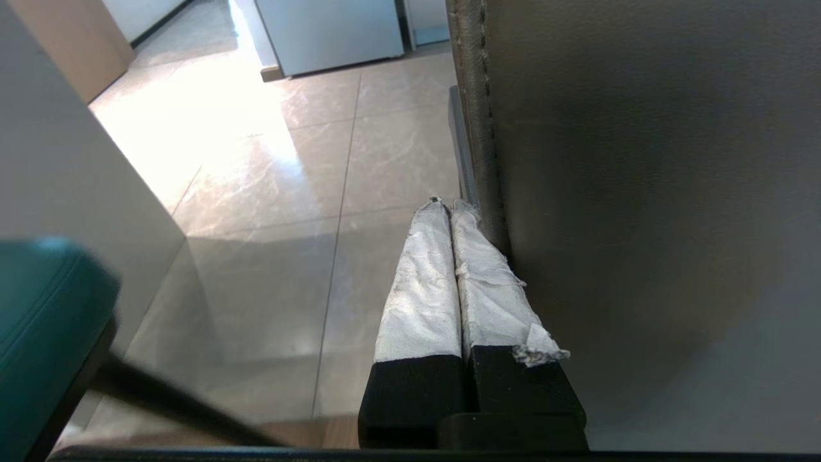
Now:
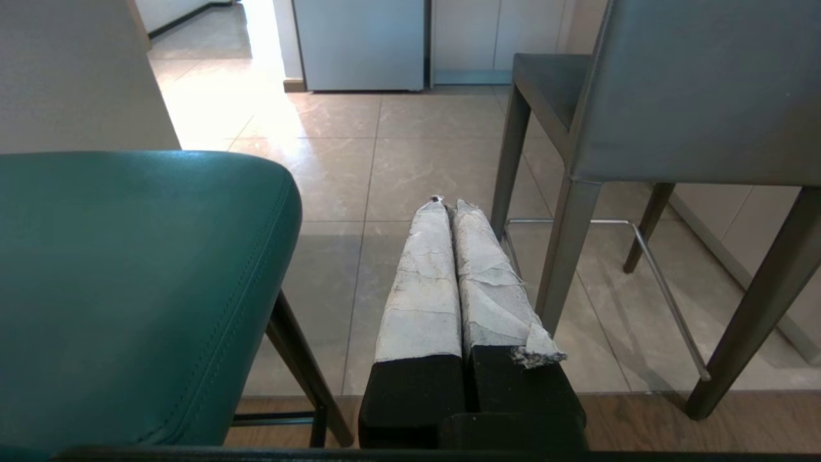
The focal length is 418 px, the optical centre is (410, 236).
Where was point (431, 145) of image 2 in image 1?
[411, 118]
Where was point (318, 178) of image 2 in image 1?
[294, 174]
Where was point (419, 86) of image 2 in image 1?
[400, 51]
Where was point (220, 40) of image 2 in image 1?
[202, 34]
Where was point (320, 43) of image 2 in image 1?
[287, 25]
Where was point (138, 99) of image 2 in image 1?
[73, 134]
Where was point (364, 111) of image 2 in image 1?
[343, 90]
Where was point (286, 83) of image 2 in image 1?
[263, 72]
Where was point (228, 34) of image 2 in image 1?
[210, 26]
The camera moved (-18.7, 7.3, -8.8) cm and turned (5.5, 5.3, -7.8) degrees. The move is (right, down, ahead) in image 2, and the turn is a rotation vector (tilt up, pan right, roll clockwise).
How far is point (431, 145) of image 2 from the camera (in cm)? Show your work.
Match in image 1: (411, 118)
Lens distortion: small
With the camera's turn undone = (411, 118) rotated by (-5.5, -5.3, 7.8) degrees = (386, 159)
Disparity in x = 386 − 431 = -45 px
Pixels from centre = 386 − 410 = -24 px
Depth = (focal length × move right − pixels from centre × move ahead) ÷ disparity = (418 × (-18.7) − (-24) × (-8.8)) ÷ (-45) = (-7816.6 − 211.2) ÷ (-45) = -8027.8 ÷ (-45) = 178.4 cm
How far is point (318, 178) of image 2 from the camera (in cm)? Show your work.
Match in image 1: (294, 174)
Lens distortion: small
With the camera's turn undone = (294, 174) rotated by (-5.5, -5.3, 7.8) degrees = (260, 195)
Disparity in x = 260 − 318 = -58 px
Pixels from centre = 260 − 410 = -150 px
Depth = (focal length × move right − pixels from centre × move ahead) ÷ disparity = (418 × (-18.7) − (-150) × (-8.8)) ÷ (-58) = (-7816.6 − 1320) ÷ (-58) = -9136.6 ÷ (-58) = 157.5 cm
